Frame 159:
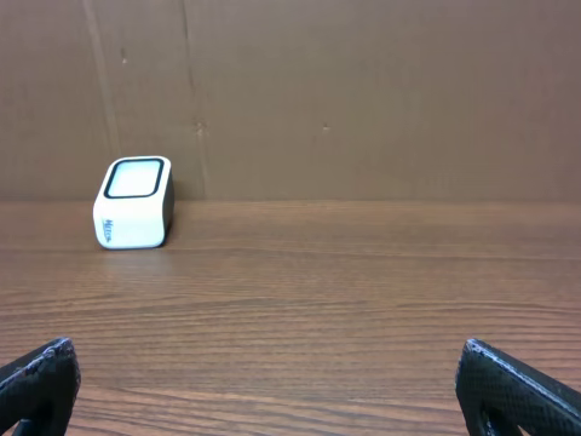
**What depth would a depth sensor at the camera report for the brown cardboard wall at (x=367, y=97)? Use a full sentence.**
The z-distance from the camera to the brown cardboard wall at (x=367, y=97) is 0.562 m.

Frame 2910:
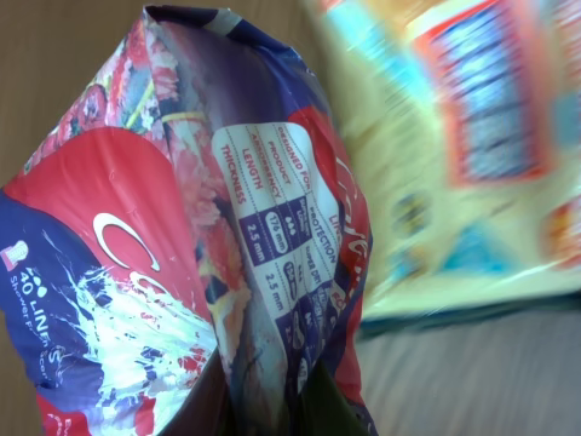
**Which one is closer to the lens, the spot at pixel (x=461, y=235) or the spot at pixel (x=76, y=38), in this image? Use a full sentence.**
Out of the spot at pixel (x=461, y=235) and the spot at pixel (x=76, y=38), closest to the camera is the spot at pixel (x=461, y=235).

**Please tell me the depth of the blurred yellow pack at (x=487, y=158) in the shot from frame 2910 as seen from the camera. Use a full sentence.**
Looking through the camera, the blurred yellow pack at (x=487, y=158) in the shot from frame 2910 is about 0.194 m away.

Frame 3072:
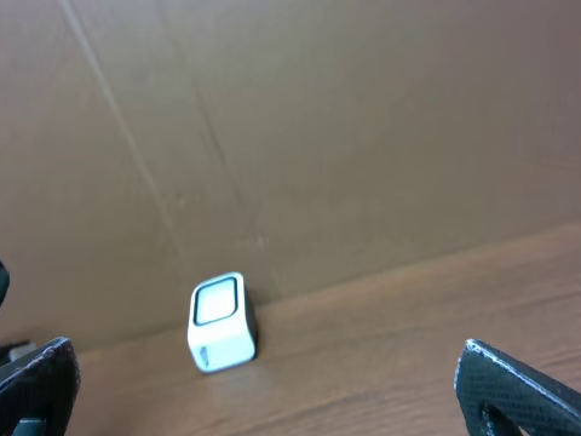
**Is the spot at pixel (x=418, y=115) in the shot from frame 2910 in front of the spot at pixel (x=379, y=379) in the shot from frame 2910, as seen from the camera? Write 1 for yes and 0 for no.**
1

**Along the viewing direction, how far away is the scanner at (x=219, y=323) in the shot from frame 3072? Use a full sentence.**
The distance between the lens and the scanner at (x=219, y=323) in the shot from frame 3072 is 0.544 m.

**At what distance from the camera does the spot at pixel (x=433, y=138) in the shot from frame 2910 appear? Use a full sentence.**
From the lens, the spot at pixel (x=433, y=138) in the shot from frame 2910 is about 0.200 m away.

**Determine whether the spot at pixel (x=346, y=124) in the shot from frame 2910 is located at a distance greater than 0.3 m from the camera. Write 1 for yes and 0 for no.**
0

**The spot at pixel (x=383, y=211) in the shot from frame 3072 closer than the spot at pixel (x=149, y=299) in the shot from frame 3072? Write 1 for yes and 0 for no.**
1

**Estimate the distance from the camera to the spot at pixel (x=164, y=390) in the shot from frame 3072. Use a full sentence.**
From the lens, the spot at pixel (x=164, y=390) in the shot from frame 3072 is about 0.552 m away.

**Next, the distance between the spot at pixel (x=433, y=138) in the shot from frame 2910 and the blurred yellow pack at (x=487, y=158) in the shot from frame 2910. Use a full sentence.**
The distance from the spot at pixel (x=433, y=138) in the shot from frame 2910 to the blurred yellow pack at (x=487, y=158) in the shot from frame 2910 is 0.026 m.

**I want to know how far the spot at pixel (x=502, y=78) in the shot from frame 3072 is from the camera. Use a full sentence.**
The distance from the camera to the spot at pixel (x=502, y=78) in the shot from frame 3072 comes out to 0.542 m.

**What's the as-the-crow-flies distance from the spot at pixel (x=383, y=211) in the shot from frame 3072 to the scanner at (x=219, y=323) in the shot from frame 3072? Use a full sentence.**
The actual distance between the spot at pixel (x=383, y=211) in the shot from frame 3072 and the scanner at (x=219, y=323) in the shot from frame 3072 is close to 0.298 m.

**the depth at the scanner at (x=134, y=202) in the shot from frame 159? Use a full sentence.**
The scanner at (x=134, y=202) in the shot from frame 159 sits 0.483 m from the camera.

